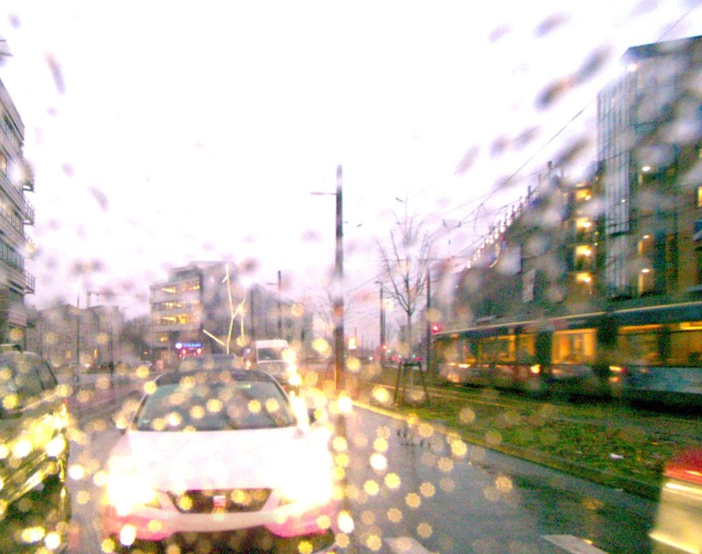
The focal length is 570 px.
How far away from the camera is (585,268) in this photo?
74558 mm

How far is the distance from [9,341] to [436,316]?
126 feet

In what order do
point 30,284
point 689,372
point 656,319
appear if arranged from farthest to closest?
point 30,284 > point 656,319 > point 689,372

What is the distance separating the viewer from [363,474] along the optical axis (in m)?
7.88

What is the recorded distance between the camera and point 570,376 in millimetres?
22230

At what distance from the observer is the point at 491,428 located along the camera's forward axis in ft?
42.0

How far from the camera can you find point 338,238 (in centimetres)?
2546

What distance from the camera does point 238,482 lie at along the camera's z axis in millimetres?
3708

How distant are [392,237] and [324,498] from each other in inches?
539

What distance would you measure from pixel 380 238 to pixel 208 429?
12.0 metres

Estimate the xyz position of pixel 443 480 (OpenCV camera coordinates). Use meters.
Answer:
(1.14, 2.67, 7.71)

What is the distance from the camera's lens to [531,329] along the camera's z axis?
24.9 metres

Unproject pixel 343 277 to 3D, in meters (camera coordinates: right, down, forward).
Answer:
(-0.56, 0.06, 25.17)

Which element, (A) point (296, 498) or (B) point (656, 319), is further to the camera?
(B) point (656, 319)

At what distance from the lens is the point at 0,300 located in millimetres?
24712

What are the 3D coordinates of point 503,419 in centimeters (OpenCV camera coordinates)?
(356, 361, 1527)

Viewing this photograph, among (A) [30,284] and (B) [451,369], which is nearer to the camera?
(B) [451,369]

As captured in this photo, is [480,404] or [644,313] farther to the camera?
[480,404]

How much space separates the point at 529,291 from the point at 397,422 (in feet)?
254

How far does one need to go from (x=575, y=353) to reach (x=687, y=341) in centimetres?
884

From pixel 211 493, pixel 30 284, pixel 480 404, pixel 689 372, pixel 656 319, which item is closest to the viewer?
pixel 211 493

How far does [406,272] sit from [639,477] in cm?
1373

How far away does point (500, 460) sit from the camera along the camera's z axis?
9124 millimetres
